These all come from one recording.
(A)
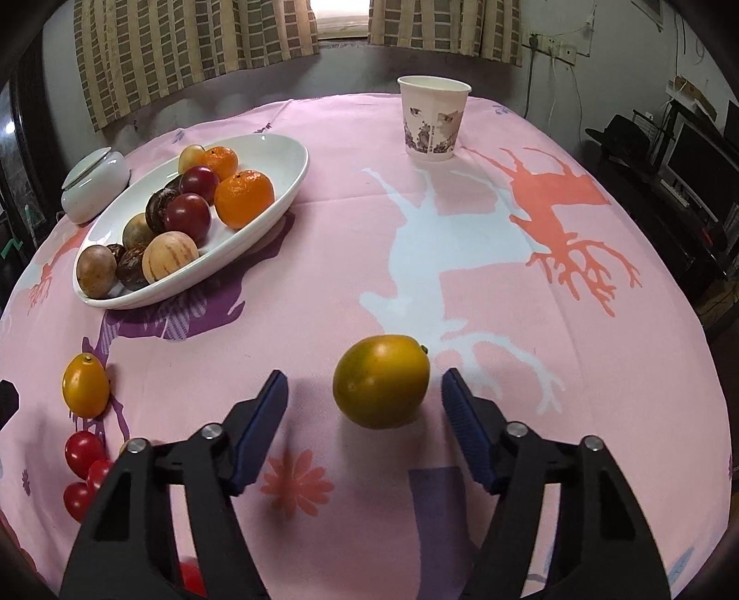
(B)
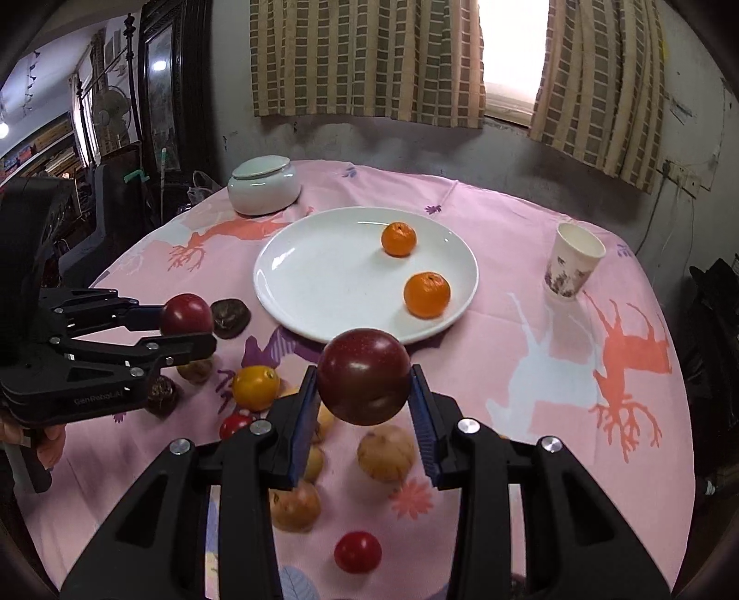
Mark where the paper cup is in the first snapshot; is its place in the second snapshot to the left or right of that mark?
Right.
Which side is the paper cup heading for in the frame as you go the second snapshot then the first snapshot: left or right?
Left.
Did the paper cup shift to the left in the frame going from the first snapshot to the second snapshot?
No.
